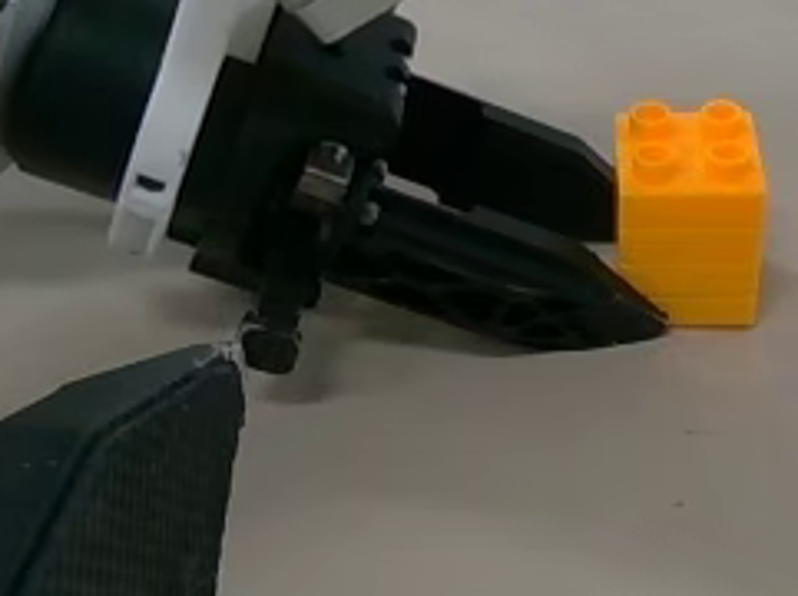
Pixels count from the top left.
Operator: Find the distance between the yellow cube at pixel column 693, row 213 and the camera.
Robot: around 27.5 cm
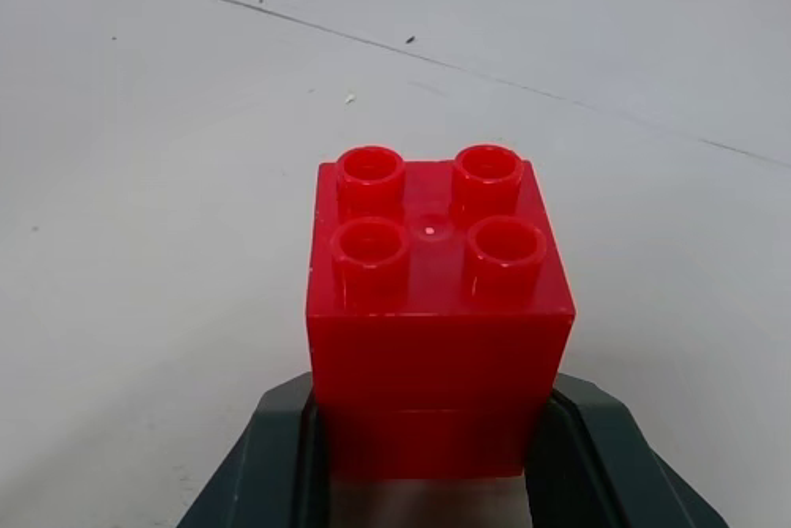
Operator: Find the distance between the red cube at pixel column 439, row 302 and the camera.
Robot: around 7.3 cm
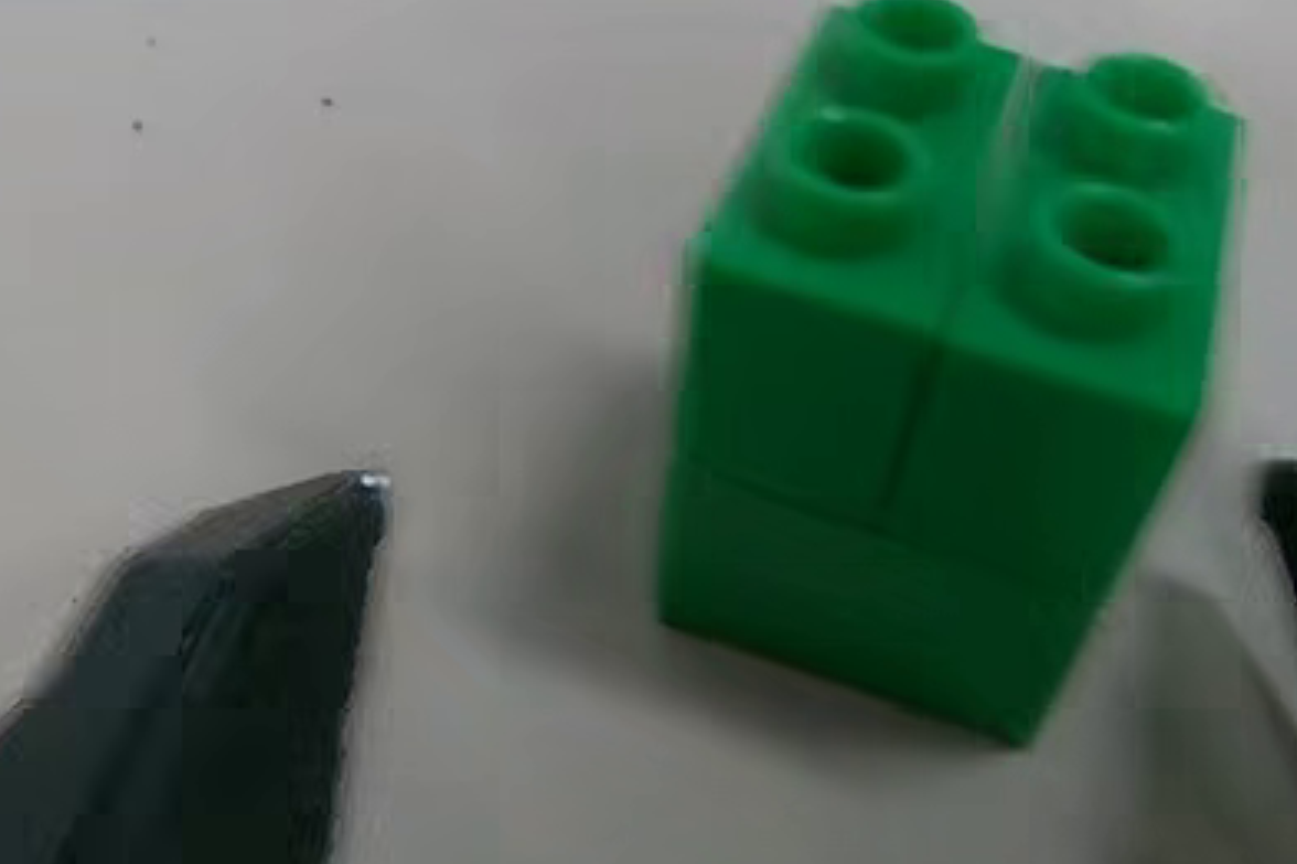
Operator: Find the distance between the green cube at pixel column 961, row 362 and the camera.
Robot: around 8.2 cm
